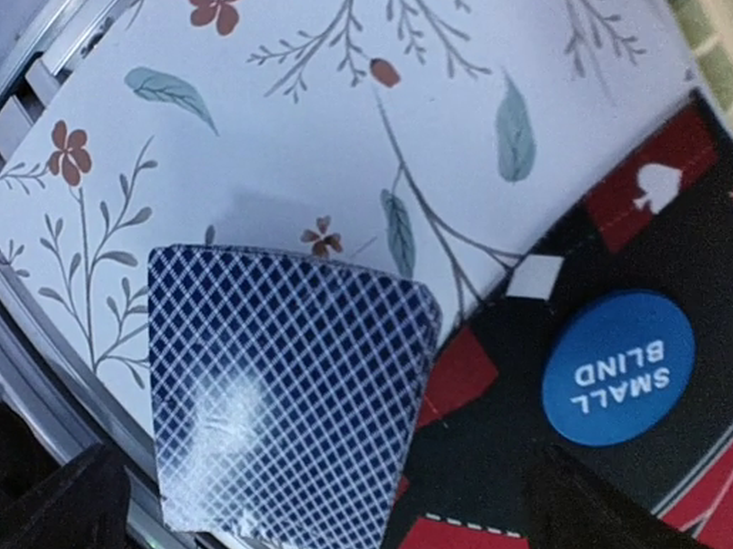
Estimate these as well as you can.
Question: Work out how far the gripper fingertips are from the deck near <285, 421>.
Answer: The deck near <285, 421> is 1.7 centimeters away.

